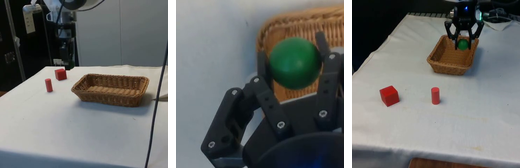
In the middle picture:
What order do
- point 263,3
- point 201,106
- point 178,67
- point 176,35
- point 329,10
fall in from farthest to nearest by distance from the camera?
1. point 201,106
2. point 178,67
3. point 176,35
4. point 263,3
5. point 329,10

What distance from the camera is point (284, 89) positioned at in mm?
436

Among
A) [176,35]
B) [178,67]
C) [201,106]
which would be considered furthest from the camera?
[201,106]

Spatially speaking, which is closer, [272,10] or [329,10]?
[329,10]

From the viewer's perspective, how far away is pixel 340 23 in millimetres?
382

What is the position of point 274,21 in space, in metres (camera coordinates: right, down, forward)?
(0.017, -0.069, 0.332)

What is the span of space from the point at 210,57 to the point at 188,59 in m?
0.032

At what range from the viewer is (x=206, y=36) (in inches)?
15.94

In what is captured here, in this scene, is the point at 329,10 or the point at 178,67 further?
the point at 178,67

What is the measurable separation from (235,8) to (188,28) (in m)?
0.071

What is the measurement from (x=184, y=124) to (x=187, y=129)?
0.037 ft

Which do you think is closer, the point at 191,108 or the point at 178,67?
the point at 178,67

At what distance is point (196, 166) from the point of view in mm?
571

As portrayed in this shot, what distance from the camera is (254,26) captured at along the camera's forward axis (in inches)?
15.63

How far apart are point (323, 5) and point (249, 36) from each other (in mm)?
104

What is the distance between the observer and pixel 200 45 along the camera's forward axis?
41.3cm

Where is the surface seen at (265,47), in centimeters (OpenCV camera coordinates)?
(0.7, -4.3, 35.4)

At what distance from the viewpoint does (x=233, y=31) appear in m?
0.401

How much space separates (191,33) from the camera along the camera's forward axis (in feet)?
1.322

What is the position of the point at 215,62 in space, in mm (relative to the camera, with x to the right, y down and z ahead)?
(-66, -32, 429)

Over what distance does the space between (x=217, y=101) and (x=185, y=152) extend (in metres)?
0.144

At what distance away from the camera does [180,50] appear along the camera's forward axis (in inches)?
16.47

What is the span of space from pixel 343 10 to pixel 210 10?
0.548 feet
